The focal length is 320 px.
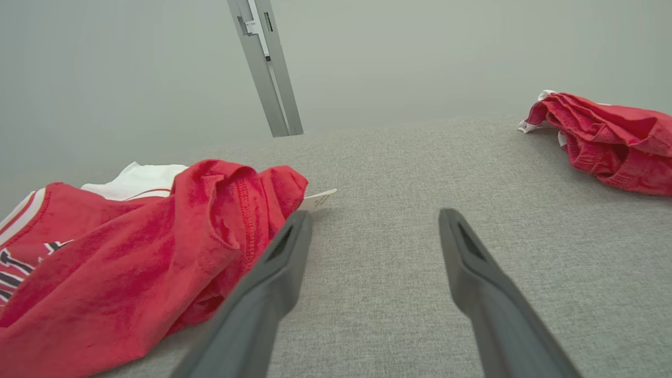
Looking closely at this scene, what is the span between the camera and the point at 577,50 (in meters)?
0.61

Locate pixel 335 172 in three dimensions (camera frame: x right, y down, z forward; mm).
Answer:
(0, -17, 331)

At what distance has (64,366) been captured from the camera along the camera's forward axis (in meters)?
0.18

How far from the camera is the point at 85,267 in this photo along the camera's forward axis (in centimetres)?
19.2

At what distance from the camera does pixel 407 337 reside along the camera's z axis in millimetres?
177

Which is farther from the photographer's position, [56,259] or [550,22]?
[550,22]

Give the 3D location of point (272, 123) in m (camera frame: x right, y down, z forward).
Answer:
(-0.149, -0.152, 0.769)

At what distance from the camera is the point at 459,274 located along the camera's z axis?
3.21 inches

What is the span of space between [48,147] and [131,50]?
1.279ft

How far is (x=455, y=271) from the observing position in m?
0.08

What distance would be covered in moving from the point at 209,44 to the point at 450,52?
49.7cm

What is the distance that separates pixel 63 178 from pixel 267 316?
0.52m

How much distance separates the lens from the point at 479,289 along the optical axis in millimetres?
74

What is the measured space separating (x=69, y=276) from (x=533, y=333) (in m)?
0.24

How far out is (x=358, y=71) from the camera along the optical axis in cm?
68.0

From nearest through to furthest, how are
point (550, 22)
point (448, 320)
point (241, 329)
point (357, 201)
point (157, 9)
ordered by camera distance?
point (241, 329), point (448, 320), point (357, 201), point (550, 22), point (157, 9)

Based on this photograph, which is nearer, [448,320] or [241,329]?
[241,329]

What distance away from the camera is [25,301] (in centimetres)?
19.2

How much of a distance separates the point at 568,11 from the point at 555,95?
0.46 meters

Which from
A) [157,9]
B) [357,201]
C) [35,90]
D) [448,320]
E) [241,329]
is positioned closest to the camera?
[241,329]

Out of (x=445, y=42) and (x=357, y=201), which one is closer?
(x=357, y=201)

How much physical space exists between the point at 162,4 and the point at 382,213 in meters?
0.66

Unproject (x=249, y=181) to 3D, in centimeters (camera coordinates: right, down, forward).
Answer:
(-5.8, -0.5, 22.3)
